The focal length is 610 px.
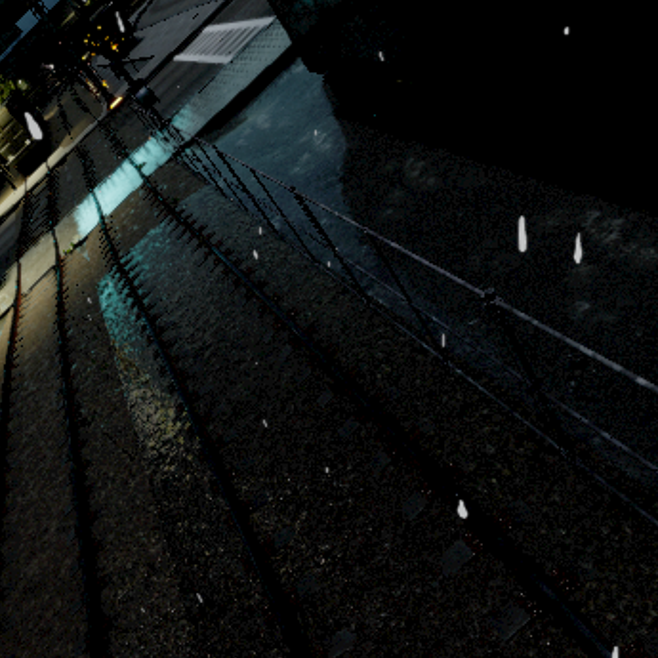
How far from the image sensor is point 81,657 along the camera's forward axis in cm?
691

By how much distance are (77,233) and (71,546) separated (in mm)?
16786

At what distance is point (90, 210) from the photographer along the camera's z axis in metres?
24.2

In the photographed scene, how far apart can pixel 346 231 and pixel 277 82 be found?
12.9 m

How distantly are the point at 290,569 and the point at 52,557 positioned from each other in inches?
190

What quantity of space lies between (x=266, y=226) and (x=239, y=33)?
873 inches

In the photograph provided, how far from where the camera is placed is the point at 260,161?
17.3 metres

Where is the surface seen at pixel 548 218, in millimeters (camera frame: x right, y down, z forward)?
(2873, -1393, 9244)

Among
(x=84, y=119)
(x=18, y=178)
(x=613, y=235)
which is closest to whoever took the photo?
(x=613, y=235)

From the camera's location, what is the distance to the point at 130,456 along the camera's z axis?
9541 mm

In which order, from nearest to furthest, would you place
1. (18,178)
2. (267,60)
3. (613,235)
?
1. (613,235)
2. (267,60)
3. (18,178)

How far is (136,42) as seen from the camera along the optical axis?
59.9 meters

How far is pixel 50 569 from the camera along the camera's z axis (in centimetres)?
861

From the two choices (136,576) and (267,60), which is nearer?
(136,576)

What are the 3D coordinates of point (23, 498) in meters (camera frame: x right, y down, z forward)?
(-5.89, 3.24, 10.69)

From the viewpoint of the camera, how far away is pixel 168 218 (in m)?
17.5

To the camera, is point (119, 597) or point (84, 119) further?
point (84, 119)

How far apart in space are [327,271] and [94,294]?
30.3ft

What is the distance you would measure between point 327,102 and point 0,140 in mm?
35064

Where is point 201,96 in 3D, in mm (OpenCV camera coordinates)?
(-5352, -9186, 26023)

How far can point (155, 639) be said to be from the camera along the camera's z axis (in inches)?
259

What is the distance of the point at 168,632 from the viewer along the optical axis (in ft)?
21.7

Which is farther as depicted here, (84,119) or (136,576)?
(84,119)
